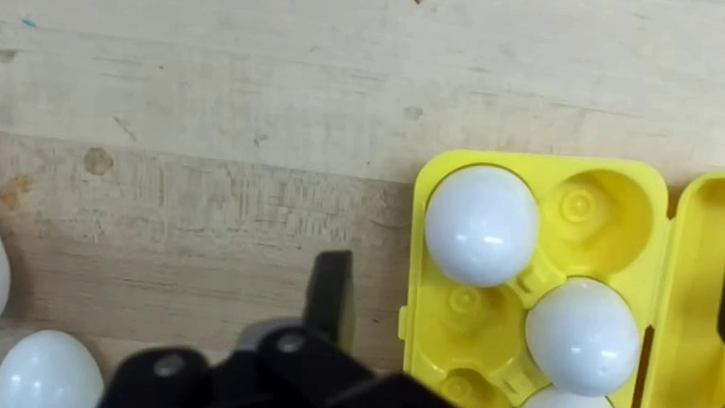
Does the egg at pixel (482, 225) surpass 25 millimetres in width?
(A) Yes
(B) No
(A)

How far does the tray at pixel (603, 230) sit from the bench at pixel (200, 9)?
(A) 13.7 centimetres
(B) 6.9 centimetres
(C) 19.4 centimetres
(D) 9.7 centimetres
(C)

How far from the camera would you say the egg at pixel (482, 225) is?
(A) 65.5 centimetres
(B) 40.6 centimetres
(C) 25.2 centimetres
(C)

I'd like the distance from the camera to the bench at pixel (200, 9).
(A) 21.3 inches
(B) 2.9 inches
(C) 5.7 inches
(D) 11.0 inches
(D)

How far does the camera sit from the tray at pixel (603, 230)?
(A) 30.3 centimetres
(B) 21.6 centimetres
(A)

